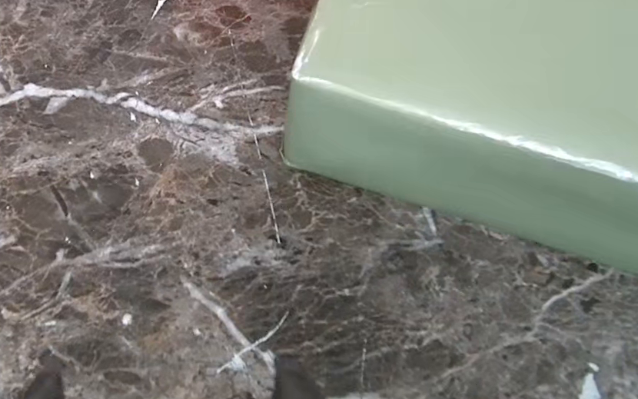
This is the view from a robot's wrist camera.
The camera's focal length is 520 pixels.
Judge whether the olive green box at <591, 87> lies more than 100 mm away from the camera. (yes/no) yes
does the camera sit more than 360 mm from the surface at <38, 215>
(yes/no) no
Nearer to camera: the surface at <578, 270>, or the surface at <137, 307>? the surface at <137, 307>
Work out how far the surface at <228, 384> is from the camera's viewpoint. 210 mm
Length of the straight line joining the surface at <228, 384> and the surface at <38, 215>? 105 mm
